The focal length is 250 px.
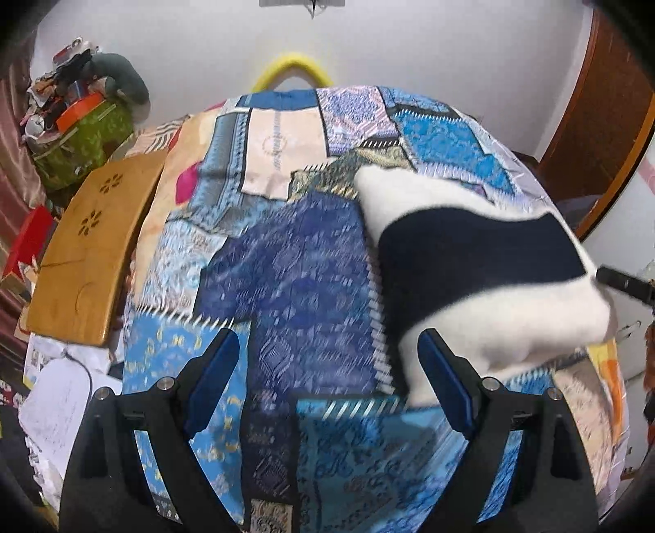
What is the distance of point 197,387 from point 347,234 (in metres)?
0.224

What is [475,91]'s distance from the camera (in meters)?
1.158

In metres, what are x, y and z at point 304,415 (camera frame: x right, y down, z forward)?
(-0.019, 0.118, 0.170)

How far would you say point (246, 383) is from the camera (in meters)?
0.196

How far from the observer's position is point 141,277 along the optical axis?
284 mm

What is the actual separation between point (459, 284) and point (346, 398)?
12.1 cm

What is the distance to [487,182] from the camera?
40.8cm

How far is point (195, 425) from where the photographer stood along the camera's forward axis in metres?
0.062

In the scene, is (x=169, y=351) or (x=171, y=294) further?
(x=171, y=294)

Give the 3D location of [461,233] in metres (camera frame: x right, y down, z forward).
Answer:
(0.098, -0.022, 0.165)

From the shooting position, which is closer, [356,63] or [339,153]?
[339,153]

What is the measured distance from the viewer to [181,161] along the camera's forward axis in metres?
0.433

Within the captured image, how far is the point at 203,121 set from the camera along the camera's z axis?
482mm

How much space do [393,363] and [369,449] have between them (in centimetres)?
7.6

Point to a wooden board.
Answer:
(90, 254)

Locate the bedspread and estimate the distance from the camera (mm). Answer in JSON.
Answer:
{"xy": [287, 279], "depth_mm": 251}

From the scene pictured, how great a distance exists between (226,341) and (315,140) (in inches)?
18.70

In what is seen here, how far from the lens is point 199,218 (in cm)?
33.4

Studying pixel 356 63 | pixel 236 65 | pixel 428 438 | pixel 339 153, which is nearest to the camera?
pixel 428 438
